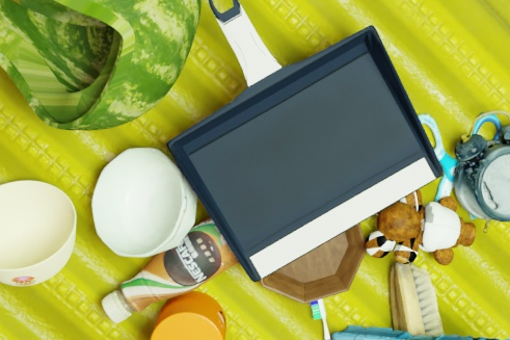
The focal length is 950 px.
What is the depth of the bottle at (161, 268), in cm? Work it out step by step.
Opposite edges: (105, 314), (224, 239)
Real span ≈ 15.4 cm
Apparent span = √((224 - 105)² + (314 - 239)²) = 141 px
Depth = focal length · real span / apparent span = 950 · 15.4 / 141 = 103.8 cm
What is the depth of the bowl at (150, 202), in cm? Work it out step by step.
Opposite edges: (144, 147), (144, 258)
Real span ≈ 11.8 cm
Apparent span = 258 - 147 = 111 px
Depth = focal length · real span / apparent span = 950 · 11.8 / 111 = 101.0 cm
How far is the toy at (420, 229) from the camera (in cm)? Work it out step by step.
Opposite edges: (375, 224), (476, 235)
Real span ≈ 11.1 cm
Apparent span = √((476 - 375)² + (235 - 224)²) = 102 px
Depth = focal length · real span / apparent span = 950 · 11.1 / 102 = 103.4 cm
